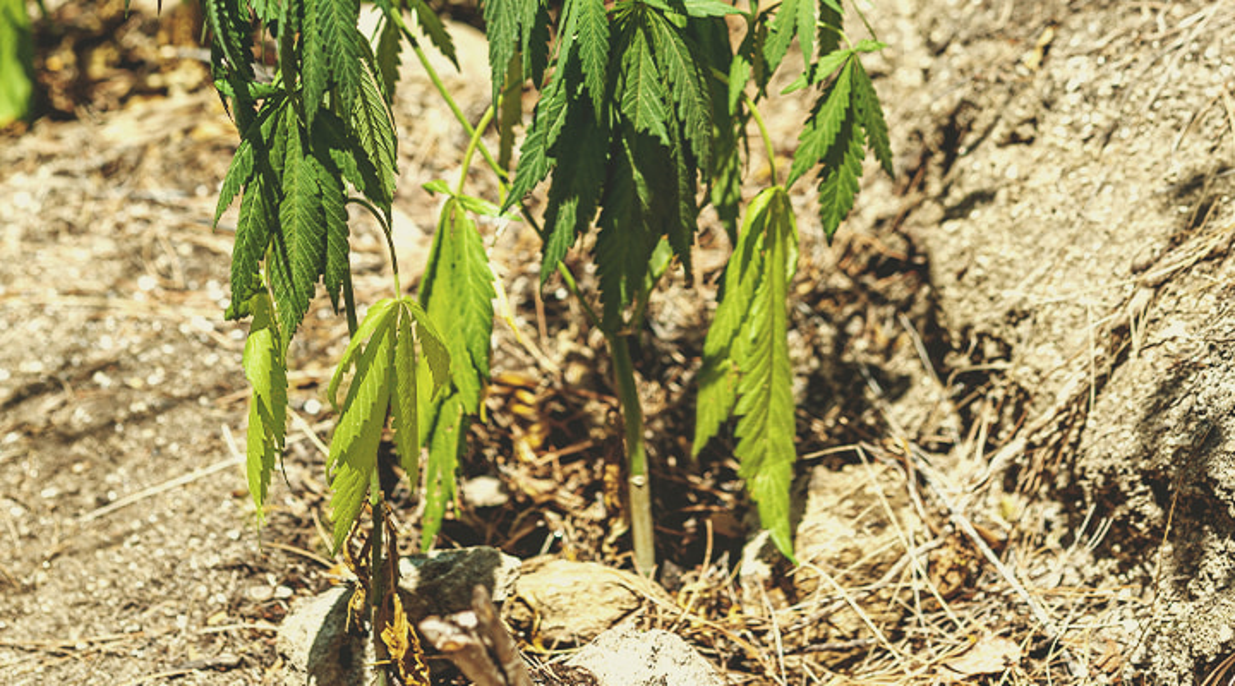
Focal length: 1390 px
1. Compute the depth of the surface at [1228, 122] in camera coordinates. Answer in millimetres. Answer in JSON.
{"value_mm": 491}
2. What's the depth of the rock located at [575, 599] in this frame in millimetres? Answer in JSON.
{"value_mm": 486}
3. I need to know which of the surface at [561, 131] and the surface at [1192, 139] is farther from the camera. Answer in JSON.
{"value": "surface at [1192, 139]"}
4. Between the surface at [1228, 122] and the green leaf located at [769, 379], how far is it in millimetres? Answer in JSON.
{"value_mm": 189}
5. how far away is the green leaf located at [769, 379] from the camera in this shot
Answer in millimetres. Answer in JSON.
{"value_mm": 468}
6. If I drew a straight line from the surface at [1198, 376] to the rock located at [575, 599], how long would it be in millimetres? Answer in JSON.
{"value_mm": 222}
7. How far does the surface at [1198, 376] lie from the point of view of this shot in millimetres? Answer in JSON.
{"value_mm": 458}
